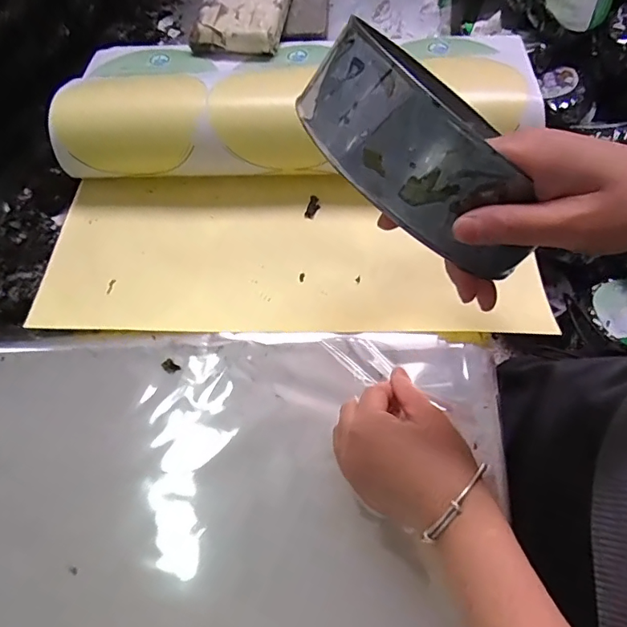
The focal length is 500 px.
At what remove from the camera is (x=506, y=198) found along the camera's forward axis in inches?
9.82

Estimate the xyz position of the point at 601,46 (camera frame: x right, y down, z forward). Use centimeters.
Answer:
(61.2, -56.5, 101.6)

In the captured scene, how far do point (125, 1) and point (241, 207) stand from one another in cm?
37.1

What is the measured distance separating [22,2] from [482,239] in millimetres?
515

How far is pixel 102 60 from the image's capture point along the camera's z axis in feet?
1.90

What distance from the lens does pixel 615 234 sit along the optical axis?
234 millimetres

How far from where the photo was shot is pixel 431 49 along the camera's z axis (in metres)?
0.54

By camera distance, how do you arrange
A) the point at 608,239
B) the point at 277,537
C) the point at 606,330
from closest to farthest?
the point at 608,239, the point at 277,537, the point at 606,330

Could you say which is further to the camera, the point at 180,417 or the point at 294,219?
the point at 294,219

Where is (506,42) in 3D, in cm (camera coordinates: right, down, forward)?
(21.9, -30.6, 54.6)

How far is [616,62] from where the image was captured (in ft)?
3.32

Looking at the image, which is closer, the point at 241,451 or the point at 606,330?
the point at 241,451

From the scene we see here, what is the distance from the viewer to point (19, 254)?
0.53 m

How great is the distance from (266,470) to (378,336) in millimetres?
148

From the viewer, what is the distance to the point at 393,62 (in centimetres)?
24.1

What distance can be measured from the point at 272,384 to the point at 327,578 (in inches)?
6.29

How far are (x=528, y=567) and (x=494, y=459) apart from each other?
118 mm

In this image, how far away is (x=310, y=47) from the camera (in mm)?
559

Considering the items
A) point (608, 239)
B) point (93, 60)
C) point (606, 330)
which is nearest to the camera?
point (608, 239)

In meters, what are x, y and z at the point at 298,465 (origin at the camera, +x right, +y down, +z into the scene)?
(-0.012, 0.126, 0.424)

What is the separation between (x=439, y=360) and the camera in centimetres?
43.9

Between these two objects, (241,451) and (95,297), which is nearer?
(241,451)

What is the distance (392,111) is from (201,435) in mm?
309
